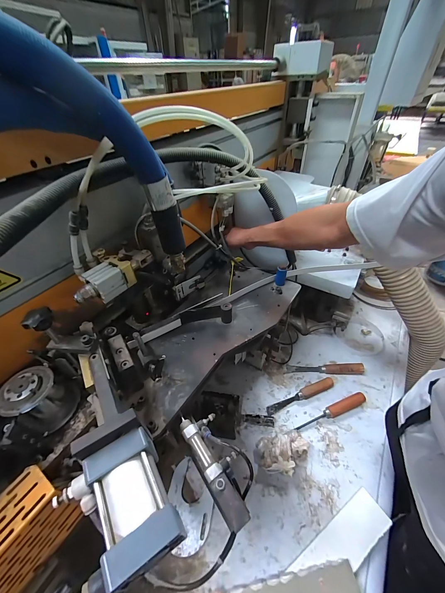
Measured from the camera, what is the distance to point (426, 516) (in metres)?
0.373

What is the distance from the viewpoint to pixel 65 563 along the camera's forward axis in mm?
351

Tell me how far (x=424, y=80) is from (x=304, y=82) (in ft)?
2.585

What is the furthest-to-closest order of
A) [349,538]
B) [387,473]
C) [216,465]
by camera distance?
[387,473] > [349,538] > [216,465]

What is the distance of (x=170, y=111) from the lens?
1.041 feet

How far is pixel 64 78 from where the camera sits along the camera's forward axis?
0.225 meters

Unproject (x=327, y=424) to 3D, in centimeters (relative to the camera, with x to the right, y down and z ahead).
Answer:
(29.6, 36.0, 66.4)

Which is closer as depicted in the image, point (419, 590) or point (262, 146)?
point (419, 590)

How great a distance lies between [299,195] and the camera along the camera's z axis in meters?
0.726

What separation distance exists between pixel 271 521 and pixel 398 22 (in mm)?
1558

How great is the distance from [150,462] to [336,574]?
1.552 ft

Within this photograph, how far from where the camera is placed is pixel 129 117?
0.281 metres

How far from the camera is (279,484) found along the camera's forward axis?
574 mm

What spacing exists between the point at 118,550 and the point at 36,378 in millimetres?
258

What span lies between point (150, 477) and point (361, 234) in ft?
1.451

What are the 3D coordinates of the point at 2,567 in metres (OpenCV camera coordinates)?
(-0.255, 0.315, 0.273)

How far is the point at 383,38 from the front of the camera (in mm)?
841

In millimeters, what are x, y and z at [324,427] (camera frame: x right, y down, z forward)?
(284, 365, 658)

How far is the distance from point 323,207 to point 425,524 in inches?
22.24

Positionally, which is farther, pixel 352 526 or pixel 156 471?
pixel 352 526

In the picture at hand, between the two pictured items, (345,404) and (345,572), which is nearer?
(345,572)

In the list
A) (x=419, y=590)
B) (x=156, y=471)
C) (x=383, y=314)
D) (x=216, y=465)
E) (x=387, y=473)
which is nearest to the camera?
(x=156, y=471)

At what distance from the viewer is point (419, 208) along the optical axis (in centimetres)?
29.0
